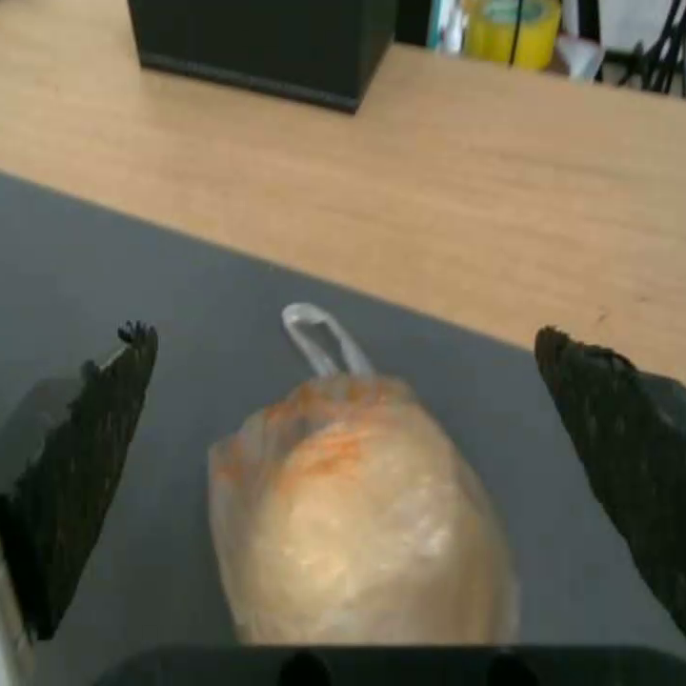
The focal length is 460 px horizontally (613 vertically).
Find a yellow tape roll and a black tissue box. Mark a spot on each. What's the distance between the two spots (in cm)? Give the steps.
Yellow tape roll: at (534, 46), depth: about 62.9 cm
Black tissue box: at (314, 50), depth: about 34.4 cm
Difference across the image: about 33.3 cm
Depth difference = 62.9 - 34.4 = 28.5 cm
Distance = sqrt(difference across the image^2 + depth difference^2) = sqrt(33.3^2 + 28.5^2) = 43.8 cm
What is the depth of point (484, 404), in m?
0.210
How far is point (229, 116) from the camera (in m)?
0.346
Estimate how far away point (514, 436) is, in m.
0.201
